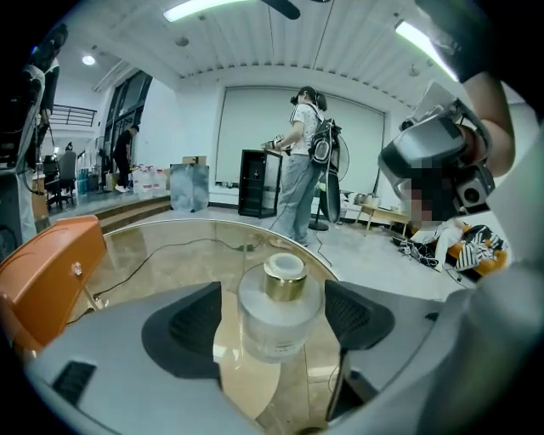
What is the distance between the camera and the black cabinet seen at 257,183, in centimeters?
212.2 cm.
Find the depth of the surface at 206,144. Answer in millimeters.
2177 mm.
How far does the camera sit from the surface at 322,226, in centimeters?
190.0 cm.
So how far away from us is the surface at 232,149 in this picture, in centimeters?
234.6 cm.
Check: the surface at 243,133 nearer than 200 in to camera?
Yep.
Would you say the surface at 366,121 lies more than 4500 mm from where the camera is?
Nope.
